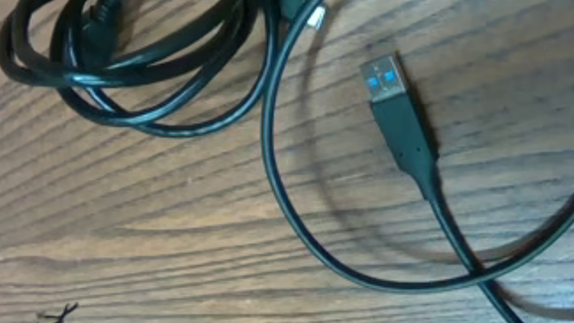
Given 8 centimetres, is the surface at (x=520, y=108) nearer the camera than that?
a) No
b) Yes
a
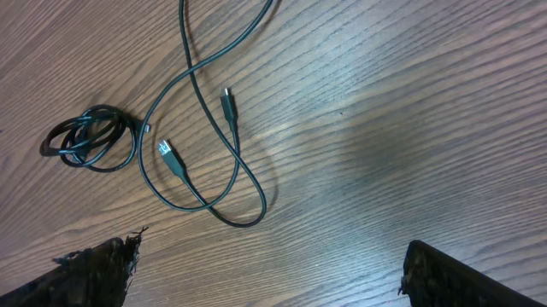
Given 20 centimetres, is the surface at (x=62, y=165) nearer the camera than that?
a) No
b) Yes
a
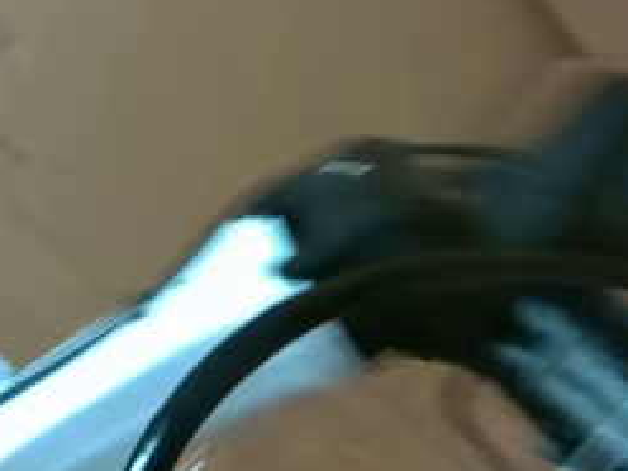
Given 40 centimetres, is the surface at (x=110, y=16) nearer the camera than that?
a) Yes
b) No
b
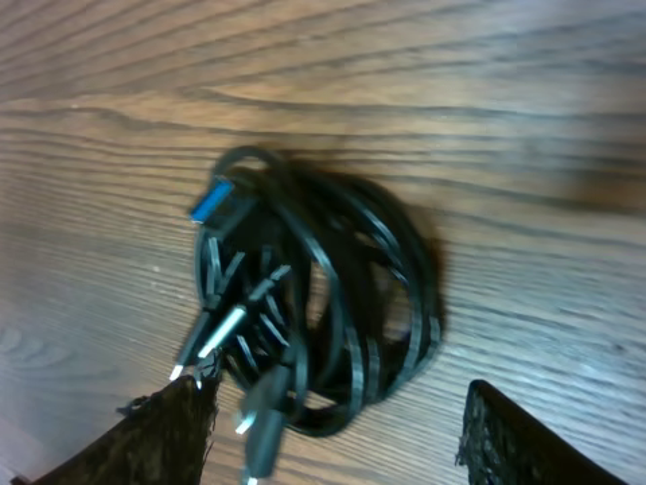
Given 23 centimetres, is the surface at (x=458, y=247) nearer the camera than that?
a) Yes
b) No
a
